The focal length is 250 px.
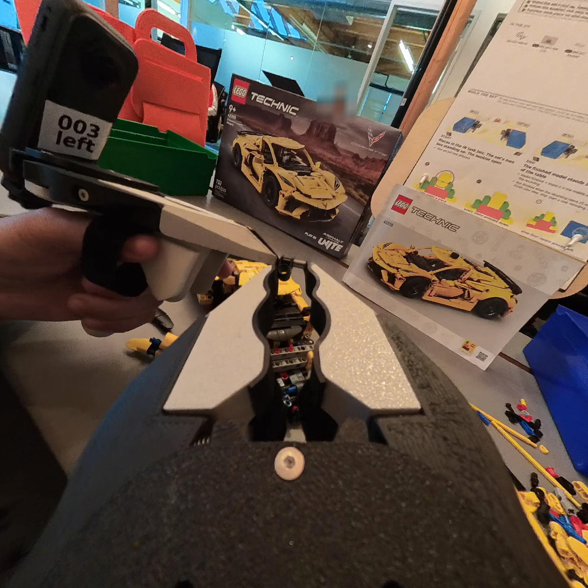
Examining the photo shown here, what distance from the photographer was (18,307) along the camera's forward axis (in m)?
0.158

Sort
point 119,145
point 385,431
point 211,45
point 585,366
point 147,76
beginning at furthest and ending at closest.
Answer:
point 211,45 → point 147,76 → point 119,145 → point 585,366 → point 385,431

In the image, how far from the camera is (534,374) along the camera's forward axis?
41.8 cm

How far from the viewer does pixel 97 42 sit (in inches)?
5.44

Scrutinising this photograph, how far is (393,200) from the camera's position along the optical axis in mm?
411

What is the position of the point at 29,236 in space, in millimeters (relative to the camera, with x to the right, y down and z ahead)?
(-144, -31, 134)

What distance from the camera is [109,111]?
167 millimetres

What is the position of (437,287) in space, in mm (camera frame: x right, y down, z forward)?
(234, -11, 403)

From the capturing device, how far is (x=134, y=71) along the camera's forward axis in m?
0.161

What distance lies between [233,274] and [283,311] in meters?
0.068

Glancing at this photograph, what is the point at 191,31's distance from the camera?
4.269 meters

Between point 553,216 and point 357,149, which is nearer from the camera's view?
point 553,216

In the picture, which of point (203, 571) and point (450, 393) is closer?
point (203, 571)

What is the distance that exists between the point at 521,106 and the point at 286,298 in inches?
18.80

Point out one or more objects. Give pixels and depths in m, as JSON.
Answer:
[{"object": "orange-red carrier", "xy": [168, 79], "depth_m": 0.625}, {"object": "yellow car", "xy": [302, 165], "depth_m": 0.526}, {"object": "green bin", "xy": [159, 159], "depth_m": 0.495}]

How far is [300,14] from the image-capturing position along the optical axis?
11.871 ft

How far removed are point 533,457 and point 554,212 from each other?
33.8 centimetres

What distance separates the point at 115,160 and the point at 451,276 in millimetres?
611
